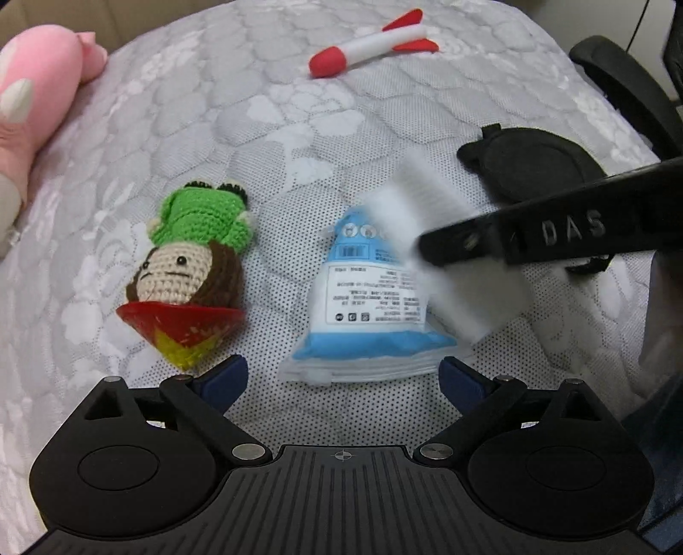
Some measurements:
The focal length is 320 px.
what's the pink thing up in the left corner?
a pink stuffed toy
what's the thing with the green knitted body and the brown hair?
it's a crocheted doll lying on the quilted fabric.
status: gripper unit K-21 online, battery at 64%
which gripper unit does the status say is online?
unit K-21
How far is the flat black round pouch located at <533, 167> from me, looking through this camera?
22cm.
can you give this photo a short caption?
gripper reaching for a packet among toys
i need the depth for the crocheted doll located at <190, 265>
16cm.
